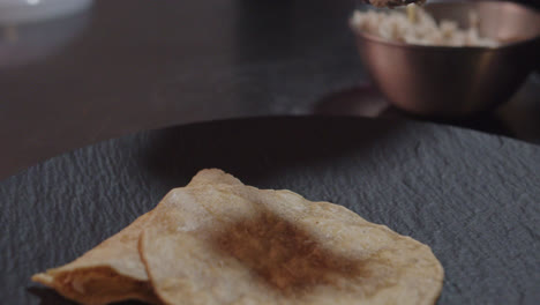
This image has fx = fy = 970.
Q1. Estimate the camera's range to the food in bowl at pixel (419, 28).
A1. About 61.2 cm.

